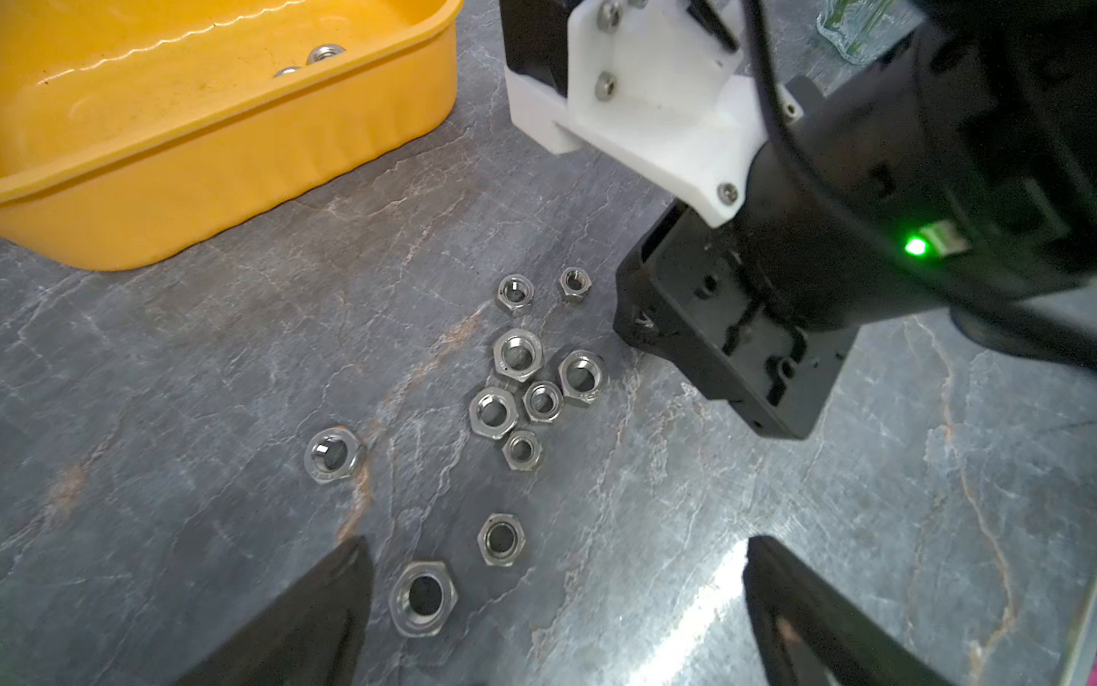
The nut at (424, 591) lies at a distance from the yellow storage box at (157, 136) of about 8 in.
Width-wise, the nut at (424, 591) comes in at 1 in.
